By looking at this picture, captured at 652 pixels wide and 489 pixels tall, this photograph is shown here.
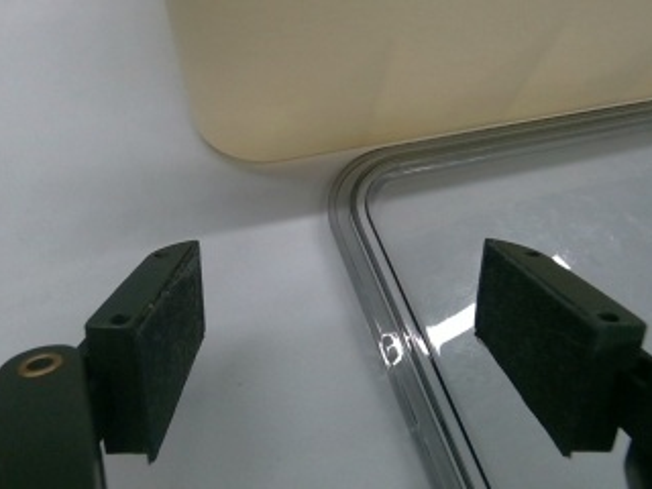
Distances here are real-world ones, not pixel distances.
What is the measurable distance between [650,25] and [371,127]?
98 millimetres

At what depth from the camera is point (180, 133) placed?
161mm

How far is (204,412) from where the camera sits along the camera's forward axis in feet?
0.363

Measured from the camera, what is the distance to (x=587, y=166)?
17.6 cm

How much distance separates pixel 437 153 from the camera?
0.166 metres

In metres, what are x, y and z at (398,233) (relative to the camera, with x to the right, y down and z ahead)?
(0.024, -0.004, 0.148)

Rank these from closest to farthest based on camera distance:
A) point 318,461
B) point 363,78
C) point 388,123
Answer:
1. point 318,461
2. point 363,78
3. point 388,123

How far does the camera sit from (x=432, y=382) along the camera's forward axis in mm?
123

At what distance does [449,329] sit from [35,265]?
124mm

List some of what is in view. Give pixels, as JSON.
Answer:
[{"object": "clear lid", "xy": [577, 233]}]

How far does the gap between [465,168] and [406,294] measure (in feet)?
0.197

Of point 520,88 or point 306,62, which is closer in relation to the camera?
point 306,62

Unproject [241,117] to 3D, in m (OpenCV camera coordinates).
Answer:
(-0.026, -0.039, 0.135)

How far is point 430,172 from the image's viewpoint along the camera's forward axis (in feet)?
0.538

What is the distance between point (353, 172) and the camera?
15.7 cm

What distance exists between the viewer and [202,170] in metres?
0.153

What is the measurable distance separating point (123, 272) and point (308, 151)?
7.3 cm
